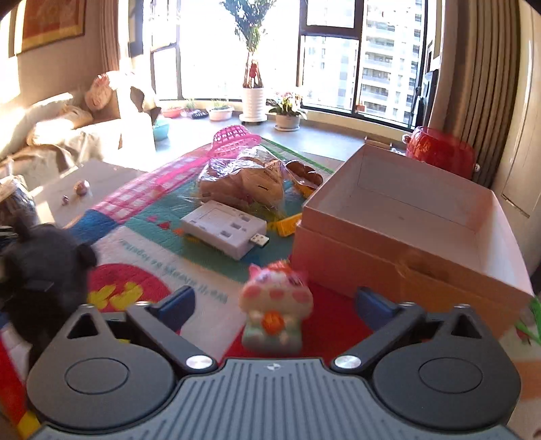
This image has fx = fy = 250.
Q1. Find which of the point at (111, 104) and the point at (407, 162) lies farther from the camera. Answer in a sentence.
A1. Of the point at (111, 104) and the point at (407, 162), the one with the larger depth is the point at (111, 104).

Q2. From where this photo was taken, how far away is the point at (174, 78)? Use cm. Answer in a sentence.
A2. In camera coordinates, the point at (174, 78) has a depth of 327.3 cm.

Q3. Please report how much more distance separates the camera from the point at (433, 319) than from the point at (344, 390). Use cm. Answer in a sentence.
A3. Relative to the point at (344, 390), the point at (433, 319) is further back by 3.0 cm.

Q4. How much distance separates the camera from the point at (215, 290)? Use cm. Answer in a sentence.
A4. The image puts the point at (215, 290) at a depth of 19.8 cm.

Q5. What depth does the camera see the point at (247, 114) at? Use cm. Tell me briefly.
A5. The point at (247, 114) is at a depth of 268.1 cm.

